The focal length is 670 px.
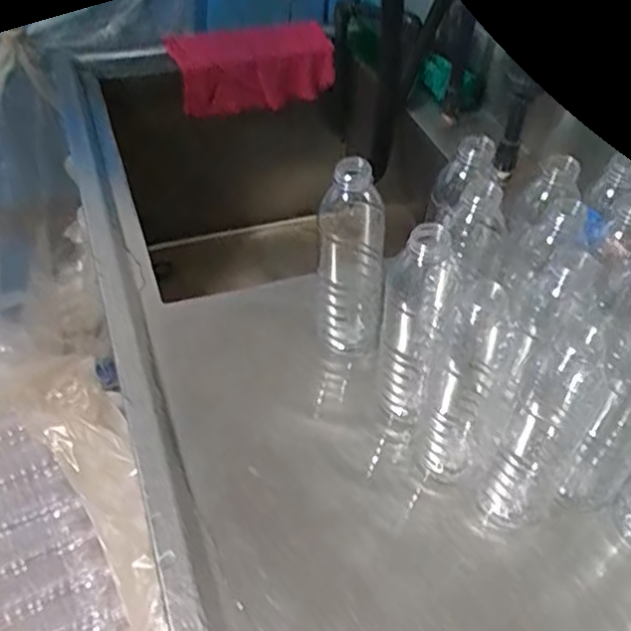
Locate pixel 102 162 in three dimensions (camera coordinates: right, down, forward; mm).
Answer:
(-283, -203, 886)

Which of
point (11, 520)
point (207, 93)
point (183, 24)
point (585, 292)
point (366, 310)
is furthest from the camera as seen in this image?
point (183, 24)

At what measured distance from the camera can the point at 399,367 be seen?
0.584 meters

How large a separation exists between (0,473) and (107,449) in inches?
8.46

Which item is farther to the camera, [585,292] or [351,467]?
[351,467]

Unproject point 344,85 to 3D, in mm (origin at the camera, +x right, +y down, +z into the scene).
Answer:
(52, -406, 1177)

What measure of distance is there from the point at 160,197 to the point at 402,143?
1.351 feet

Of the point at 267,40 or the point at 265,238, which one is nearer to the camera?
the point at 267,40

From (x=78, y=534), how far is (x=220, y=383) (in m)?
0.518

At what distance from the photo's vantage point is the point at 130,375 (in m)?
0.629

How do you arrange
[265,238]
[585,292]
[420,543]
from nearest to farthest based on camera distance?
[585,292], [420,543], [265,238]

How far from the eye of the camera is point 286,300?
28.92 inches

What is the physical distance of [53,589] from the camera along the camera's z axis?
3.113ft

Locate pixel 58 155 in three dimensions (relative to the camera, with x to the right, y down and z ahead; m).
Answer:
(-0.497, -0.309, 1.291)

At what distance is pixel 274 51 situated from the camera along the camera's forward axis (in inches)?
43.45

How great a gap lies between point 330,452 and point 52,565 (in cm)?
58.5

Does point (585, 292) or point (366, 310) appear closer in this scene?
point (585, 292)

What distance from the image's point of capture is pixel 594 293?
1.598 ft

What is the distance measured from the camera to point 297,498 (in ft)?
1.881

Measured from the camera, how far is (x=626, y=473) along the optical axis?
52.9 cm

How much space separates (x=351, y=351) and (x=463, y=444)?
0.508 feet

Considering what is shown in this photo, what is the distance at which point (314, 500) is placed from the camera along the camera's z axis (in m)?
0.576

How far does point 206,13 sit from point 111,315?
31.74 inches
